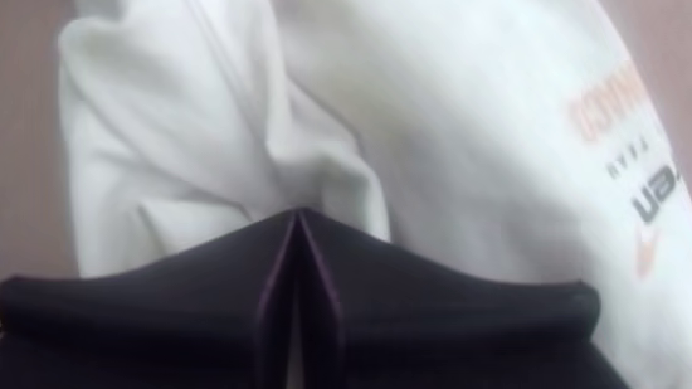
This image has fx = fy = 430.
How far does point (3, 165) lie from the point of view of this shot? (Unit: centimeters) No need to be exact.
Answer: 25 centimeters
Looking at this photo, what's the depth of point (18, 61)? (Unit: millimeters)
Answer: 216 millimeters
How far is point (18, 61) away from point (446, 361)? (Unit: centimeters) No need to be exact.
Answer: 30 centimeters
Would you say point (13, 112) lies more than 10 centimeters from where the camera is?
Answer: yes
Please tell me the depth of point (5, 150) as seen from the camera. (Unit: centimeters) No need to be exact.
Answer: 24 centimeters
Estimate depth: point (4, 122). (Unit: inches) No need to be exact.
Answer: 9 inches
